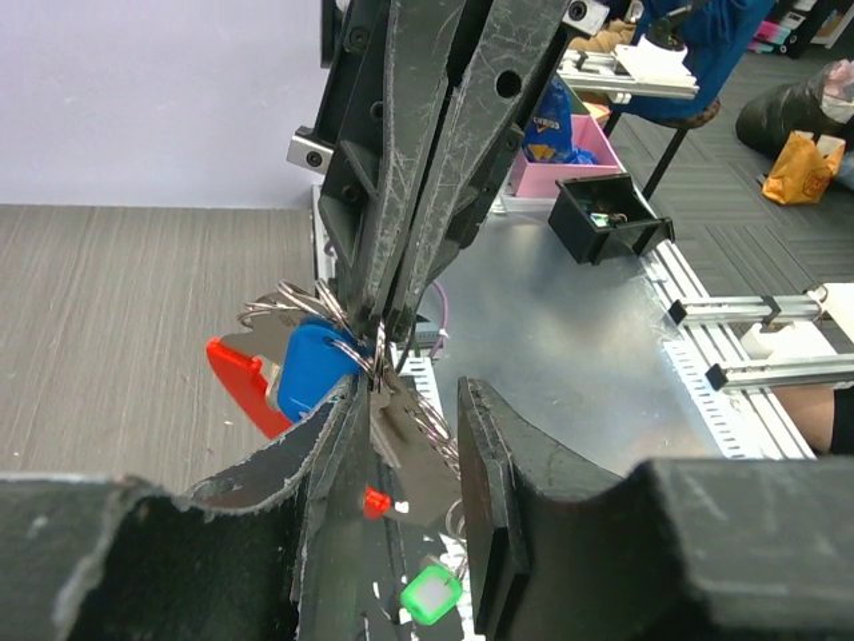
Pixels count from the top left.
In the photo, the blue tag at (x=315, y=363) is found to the left of the gripper.
